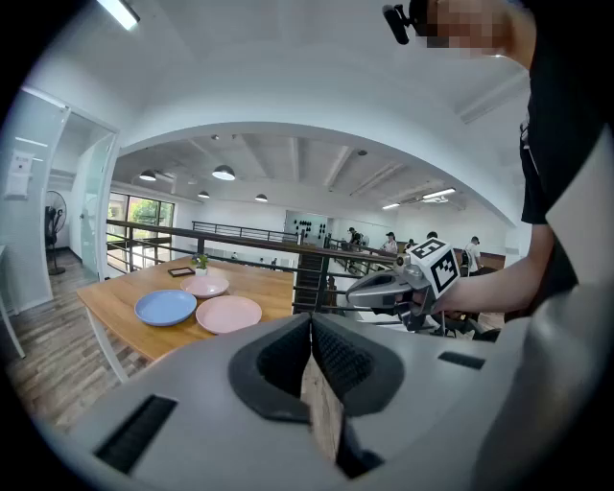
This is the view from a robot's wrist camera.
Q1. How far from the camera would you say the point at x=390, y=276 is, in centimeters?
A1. 24 centimeters.

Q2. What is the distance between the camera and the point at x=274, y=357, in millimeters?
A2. 63 millimeters.

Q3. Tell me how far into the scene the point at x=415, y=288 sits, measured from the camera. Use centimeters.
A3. 18 centimeters.

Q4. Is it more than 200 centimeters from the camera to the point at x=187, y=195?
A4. Yes.

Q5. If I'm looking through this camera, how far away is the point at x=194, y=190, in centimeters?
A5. 484 centimeters.

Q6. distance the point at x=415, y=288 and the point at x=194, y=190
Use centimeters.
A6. 701 centimeters.

